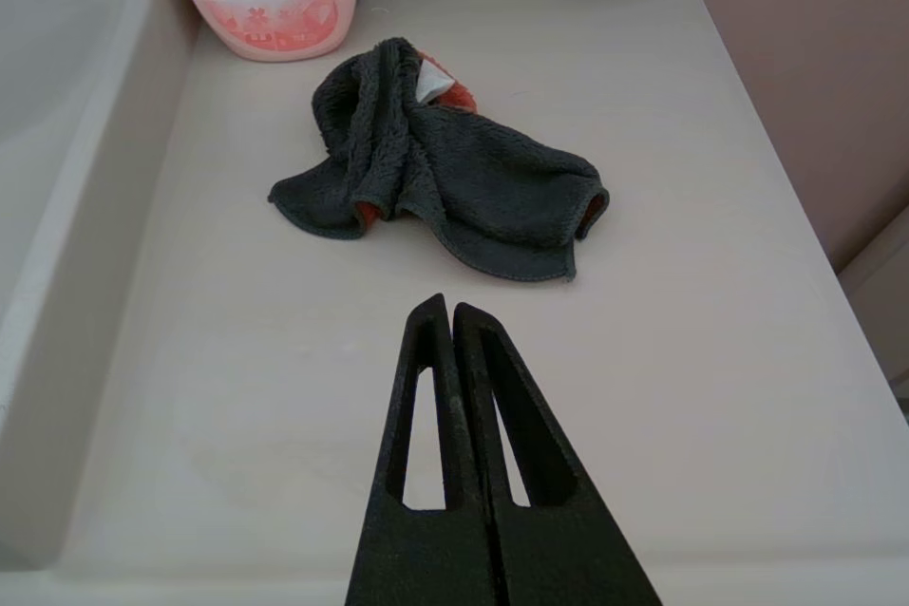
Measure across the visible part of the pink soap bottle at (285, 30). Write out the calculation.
True span ≈ 8.3 cm
Opposite edges: (214, 30), (347, 30)
Apparent span = 347 − 214 = 133 px
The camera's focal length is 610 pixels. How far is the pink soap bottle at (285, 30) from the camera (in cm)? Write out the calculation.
Distance from the camera = focal length × true span ÷ apparent span = 610 × 8.3 ÷ 133 = 38.1 cm
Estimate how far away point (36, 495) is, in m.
0.245
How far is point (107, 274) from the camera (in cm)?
30.3
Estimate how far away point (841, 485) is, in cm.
26.4
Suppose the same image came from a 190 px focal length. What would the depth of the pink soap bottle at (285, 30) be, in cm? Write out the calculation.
Distance from the camera = focal length × true span ÷ apparent span = 190 × 8.3 ÷ 133 = 11.9 cm
